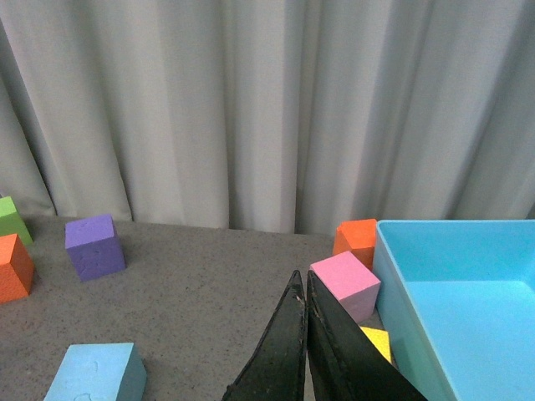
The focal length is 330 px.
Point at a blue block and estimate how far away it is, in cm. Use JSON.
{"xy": [103, 372], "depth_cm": 28.1}
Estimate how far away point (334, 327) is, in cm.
7.5
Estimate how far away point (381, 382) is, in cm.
6.1
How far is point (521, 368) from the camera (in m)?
0.349
